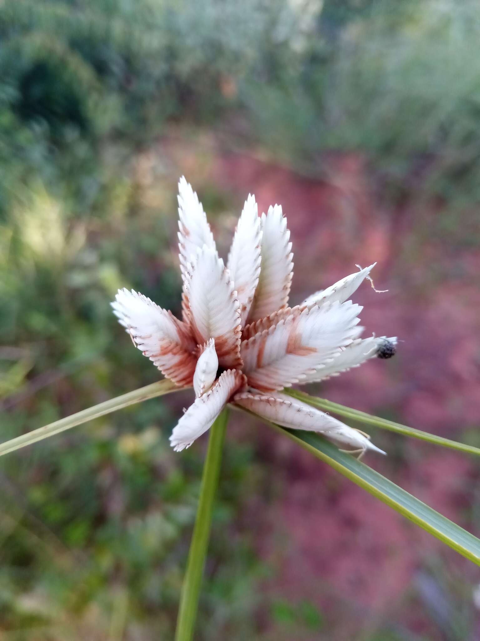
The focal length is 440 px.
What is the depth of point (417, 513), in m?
0.043
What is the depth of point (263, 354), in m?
0.049
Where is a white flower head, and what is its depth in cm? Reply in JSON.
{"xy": [250, 327], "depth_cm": 5.0}
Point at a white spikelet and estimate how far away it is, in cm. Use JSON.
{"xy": [339, 288], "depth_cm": 4.7}
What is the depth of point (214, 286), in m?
0.043
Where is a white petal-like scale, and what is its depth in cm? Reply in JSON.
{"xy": [303, 418], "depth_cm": 4.5}
